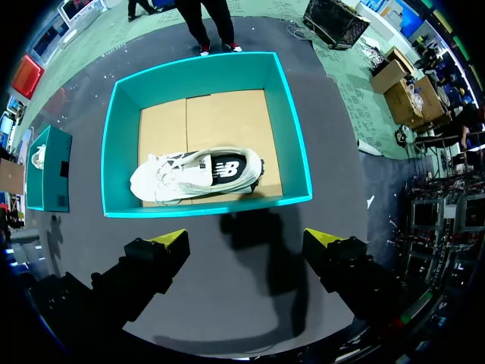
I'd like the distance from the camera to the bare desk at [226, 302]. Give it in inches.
~13 inches
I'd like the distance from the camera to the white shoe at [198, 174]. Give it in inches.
~11 inches
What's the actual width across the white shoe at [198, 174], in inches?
~3 inches
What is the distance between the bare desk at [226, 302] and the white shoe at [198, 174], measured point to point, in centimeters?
~34 centimeters
